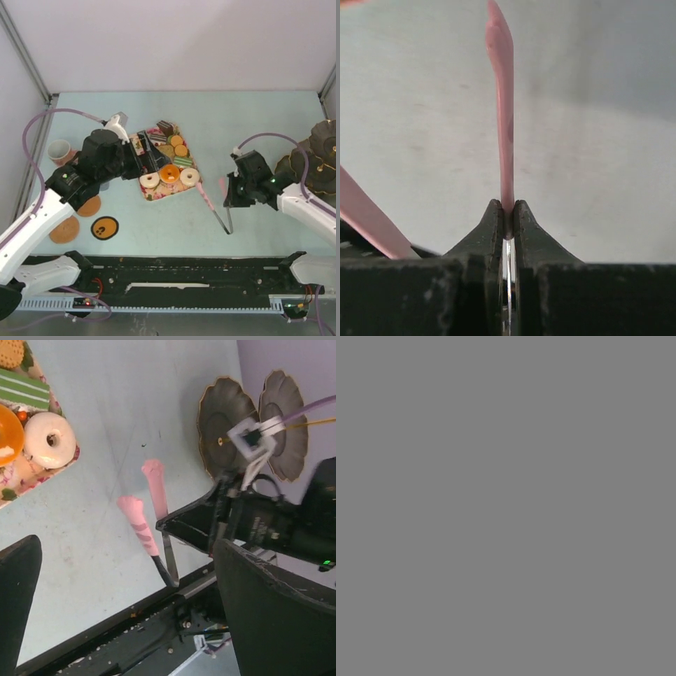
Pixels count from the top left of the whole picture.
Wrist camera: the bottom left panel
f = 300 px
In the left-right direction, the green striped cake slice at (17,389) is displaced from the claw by 0.12 m to the left.
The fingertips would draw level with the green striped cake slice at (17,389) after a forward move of 0.24 m.
